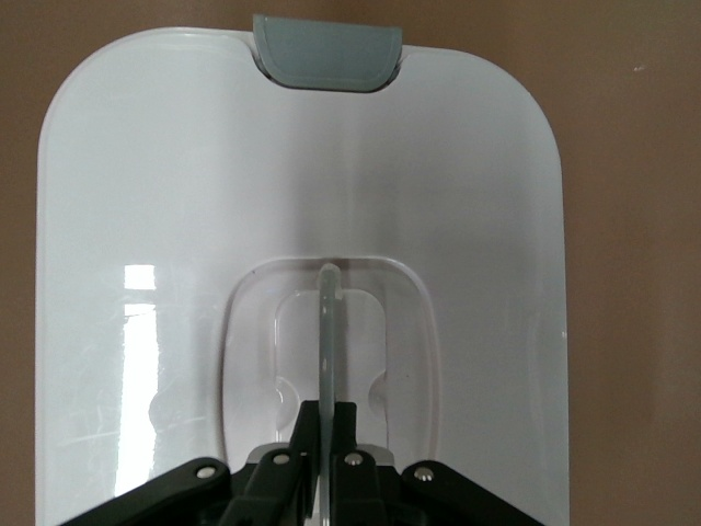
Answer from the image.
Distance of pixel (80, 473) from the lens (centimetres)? Estimated at 16.9 centimeters.
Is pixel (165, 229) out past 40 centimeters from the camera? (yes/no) No.
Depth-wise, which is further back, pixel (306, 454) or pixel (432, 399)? Pixel (432, 399) is deeper.
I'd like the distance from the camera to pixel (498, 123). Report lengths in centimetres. Looks like 21.0 centimeters.
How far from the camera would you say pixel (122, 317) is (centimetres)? Looks like 17.8 centimeters.
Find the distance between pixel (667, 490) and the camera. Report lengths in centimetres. The camera is 38.8 centimeters from pixel (667, 490).
